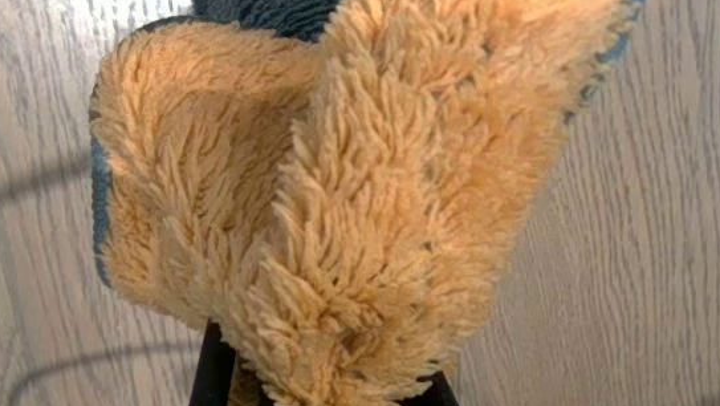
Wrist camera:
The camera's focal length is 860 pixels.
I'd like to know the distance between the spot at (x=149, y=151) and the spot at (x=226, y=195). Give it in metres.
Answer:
0.012 metres
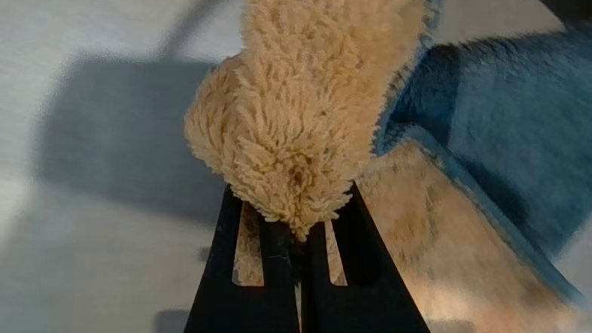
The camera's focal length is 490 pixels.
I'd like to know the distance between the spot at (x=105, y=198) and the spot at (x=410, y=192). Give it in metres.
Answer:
0.115 metres
